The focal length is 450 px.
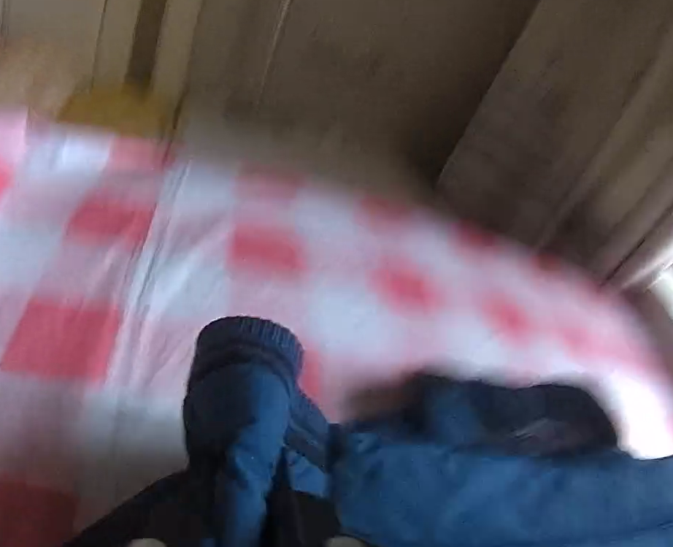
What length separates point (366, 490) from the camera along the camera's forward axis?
0.174 metres

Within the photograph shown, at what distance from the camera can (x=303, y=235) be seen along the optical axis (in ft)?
1.198

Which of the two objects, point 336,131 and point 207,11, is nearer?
point 207,11

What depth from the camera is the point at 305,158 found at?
874 millimetres

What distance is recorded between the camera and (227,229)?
33.2 cm

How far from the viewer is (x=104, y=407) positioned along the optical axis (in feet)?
0.594

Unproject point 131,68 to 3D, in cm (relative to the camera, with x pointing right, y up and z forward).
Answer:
(-42.5, 47.9, 86.0)

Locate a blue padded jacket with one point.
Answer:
(541, 530)

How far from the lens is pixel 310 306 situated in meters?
0.302

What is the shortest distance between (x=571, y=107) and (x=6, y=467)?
1.003 metres

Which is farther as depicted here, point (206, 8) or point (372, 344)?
point (206, 8)

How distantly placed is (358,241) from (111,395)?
25.2 centimetres

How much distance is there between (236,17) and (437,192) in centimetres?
58.8

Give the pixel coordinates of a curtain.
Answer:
(614, 92)

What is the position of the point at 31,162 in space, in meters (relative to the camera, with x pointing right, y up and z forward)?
(-0.234, 0.100, 0.293)

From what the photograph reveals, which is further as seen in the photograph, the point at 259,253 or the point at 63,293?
the point at 259,253

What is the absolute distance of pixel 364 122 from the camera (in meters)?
1.113

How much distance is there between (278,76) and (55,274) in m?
0.885

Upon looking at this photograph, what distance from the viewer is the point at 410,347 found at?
12.28 inches
